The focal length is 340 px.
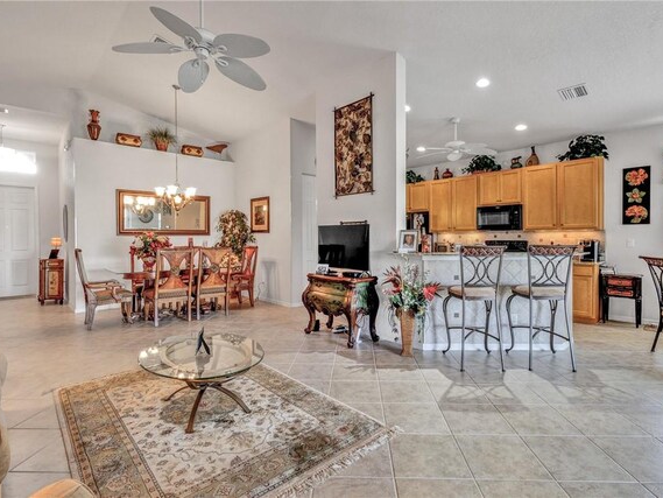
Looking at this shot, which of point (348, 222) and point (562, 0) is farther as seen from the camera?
point (348, 222)

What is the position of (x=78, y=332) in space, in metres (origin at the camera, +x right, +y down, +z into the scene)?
(-3.29, 1.09, 4.59)

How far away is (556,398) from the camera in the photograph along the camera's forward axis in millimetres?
2538

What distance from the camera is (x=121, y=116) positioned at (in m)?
6.54

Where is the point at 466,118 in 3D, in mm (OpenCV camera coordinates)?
(2056, -1980, 5106)

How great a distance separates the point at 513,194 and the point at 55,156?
30.7 feet

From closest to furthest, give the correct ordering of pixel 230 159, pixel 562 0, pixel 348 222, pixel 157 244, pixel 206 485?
pixel 206 485 < pixel 562 0 < pixel 348 222 < pixel 157 244 < pixel 230 159

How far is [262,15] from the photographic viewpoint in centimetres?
361

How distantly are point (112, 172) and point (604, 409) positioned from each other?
24.5ft

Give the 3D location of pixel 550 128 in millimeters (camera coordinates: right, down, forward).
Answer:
(3414, -1869, 5192)

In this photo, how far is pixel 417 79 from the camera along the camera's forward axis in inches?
165

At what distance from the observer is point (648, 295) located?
4845 mm

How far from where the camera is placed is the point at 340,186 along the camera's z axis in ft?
14.9

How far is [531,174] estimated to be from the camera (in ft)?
18.6

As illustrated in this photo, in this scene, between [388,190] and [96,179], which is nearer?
[388,190]

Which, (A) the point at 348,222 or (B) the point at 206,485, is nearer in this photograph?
(B) the point at 206,485

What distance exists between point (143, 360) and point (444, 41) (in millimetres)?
3885

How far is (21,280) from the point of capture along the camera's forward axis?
24.0 feet

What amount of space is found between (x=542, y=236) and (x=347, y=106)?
411cm

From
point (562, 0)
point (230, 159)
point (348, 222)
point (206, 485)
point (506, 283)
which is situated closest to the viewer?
point (206, 485)

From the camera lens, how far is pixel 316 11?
11.1 ft

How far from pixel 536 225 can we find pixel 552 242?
1.46 ft

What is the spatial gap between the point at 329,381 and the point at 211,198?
5612 mm
